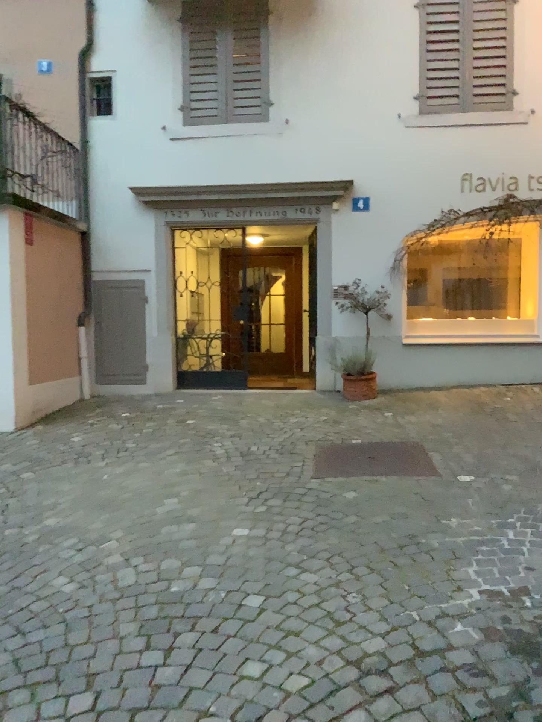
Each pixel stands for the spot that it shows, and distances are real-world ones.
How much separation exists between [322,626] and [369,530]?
905 mm

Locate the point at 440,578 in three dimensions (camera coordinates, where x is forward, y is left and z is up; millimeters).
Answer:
(2539, -721, -952)

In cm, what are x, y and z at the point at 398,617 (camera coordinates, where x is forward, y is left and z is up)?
(227, -48, -100)

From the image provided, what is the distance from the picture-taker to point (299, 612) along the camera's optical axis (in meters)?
2.39

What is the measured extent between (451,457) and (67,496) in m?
2.60

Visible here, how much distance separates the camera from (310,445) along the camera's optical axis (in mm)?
4719

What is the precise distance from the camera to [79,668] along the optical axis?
7.18ft

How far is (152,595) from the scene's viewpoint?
2.64m

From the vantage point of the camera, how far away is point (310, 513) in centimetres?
341

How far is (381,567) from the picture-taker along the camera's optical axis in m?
2.70

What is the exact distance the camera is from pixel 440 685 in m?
1.88

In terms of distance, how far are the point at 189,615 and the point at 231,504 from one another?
1.18 metres

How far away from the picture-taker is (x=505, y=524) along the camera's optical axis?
3021 millimetres

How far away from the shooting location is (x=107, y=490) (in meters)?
3.97

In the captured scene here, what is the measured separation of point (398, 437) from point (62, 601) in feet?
9.45

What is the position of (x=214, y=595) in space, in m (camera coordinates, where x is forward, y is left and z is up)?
(2.59, 0.24, -1.05)
